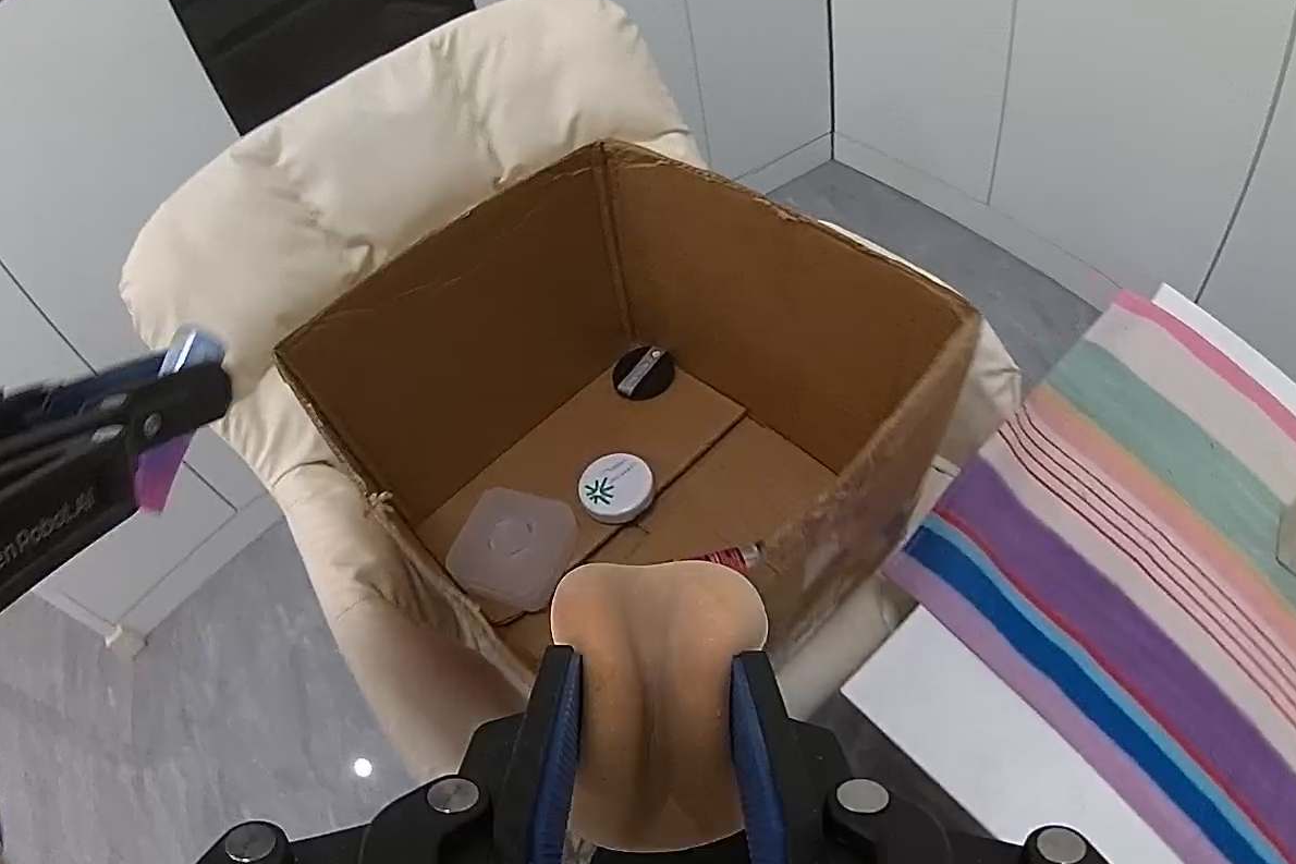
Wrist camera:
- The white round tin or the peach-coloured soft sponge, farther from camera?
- the white round tin
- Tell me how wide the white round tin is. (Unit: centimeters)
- 5.9 cm
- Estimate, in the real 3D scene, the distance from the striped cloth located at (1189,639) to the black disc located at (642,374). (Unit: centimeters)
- 48.0 cm
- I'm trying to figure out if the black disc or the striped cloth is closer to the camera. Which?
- the striped cloth
